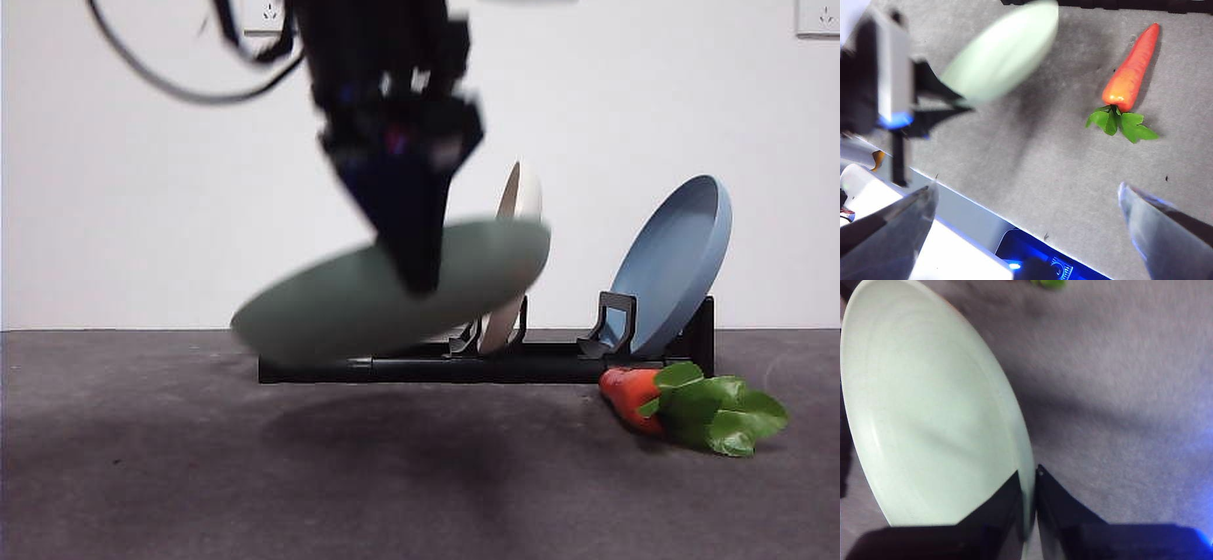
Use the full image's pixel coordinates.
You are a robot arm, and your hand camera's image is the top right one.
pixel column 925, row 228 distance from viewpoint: 0.12 m.
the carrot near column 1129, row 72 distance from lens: 0.33 m.
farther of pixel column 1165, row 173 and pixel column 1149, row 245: Pixel column 1165, row 173.
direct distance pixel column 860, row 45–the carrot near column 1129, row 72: 0.29 m.
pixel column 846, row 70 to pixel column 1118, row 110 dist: 0.28 m.
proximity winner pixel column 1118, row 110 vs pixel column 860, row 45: Pixel column 860, row 45.
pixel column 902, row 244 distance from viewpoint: 0.10 m.
